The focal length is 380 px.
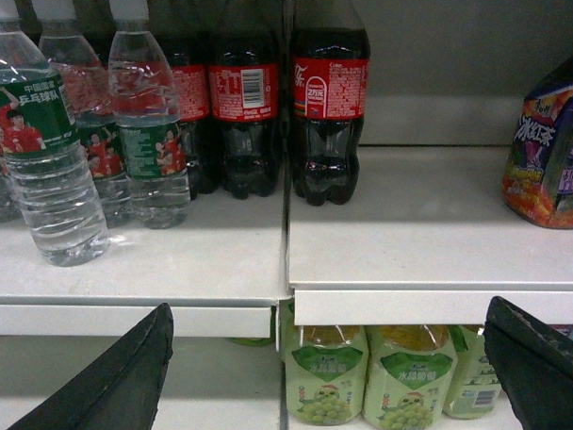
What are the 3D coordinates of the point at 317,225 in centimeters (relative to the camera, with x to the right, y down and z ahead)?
(3.4, 1.3, 41.3)

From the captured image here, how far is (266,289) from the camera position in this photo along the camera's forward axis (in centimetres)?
34.0

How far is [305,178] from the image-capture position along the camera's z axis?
1.452 feet

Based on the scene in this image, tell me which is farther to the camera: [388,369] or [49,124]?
[388,369]

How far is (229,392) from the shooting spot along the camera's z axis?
528 millimetres

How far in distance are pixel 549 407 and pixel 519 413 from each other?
13 mm

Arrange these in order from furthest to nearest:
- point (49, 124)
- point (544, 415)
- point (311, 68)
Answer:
point (311, 68)
point (49, 124)
point (544, 415)

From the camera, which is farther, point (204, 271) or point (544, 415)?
point (204, 271)

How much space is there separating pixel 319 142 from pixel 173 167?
0.16 meters

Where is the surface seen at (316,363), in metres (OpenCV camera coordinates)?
(0.034, 0.171, 0.424)

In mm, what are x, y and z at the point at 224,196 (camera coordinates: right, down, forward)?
(-80, -23, 493)

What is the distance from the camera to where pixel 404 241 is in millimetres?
383

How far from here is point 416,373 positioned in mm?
407

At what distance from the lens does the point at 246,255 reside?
0.38 metres

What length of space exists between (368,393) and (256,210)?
0.862 feet

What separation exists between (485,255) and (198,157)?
0.34 metres

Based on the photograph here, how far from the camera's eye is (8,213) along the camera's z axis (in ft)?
1.42

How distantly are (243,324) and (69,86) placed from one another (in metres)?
0.27

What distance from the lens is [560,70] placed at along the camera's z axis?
1.211 feet

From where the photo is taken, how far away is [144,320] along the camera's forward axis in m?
0.09

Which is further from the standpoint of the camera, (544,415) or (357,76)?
(357,76)

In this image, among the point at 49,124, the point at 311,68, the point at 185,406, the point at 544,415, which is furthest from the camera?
the point at 185,406

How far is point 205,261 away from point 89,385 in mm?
307
